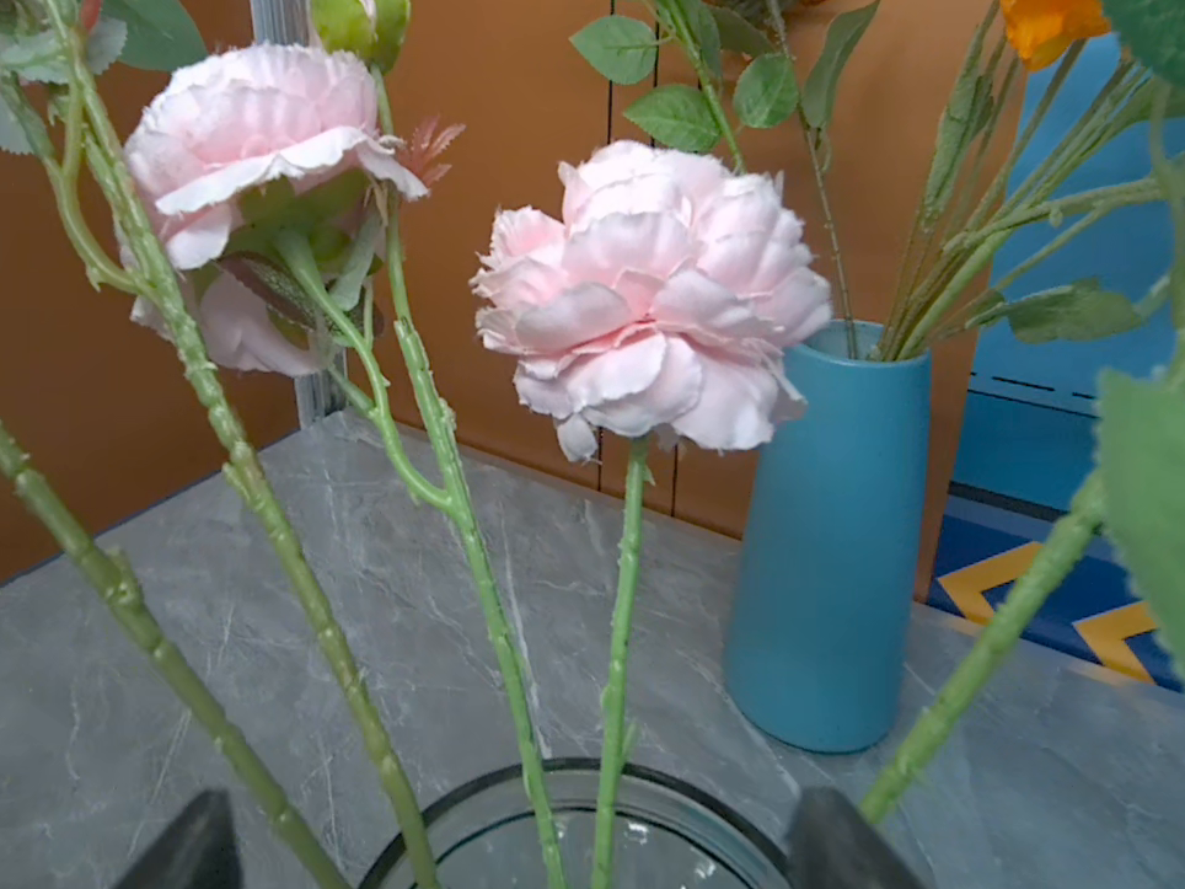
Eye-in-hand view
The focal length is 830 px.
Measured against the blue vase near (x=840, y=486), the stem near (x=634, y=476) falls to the left in the image.
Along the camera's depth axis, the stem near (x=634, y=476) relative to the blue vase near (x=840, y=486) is closer.
